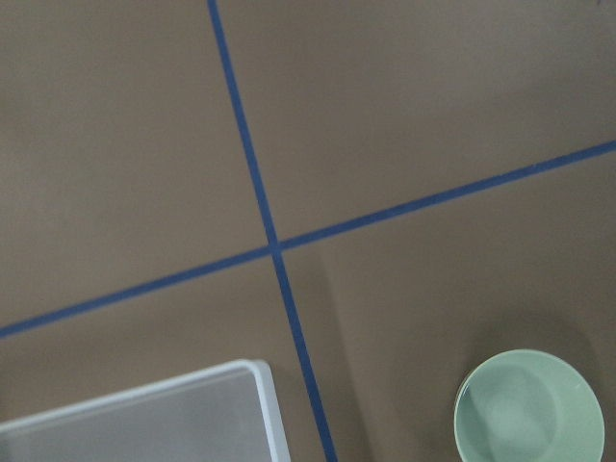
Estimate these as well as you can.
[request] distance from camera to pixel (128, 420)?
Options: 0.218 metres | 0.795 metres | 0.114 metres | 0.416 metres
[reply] 0.416 metres
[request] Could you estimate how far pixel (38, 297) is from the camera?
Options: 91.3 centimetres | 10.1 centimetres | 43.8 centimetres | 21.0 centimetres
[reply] 43.8 centimetres
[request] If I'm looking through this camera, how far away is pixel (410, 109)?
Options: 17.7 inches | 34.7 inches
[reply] 17.7 inches
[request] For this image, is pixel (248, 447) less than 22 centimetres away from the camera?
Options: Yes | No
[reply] No
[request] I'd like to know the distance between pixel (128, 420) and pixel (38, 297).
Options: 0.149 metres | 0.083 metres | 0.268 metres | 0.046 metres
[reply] 0.149 metres
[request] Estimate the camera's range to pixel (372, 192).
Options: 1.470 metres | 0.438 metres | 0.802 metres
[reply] 0.438 metres
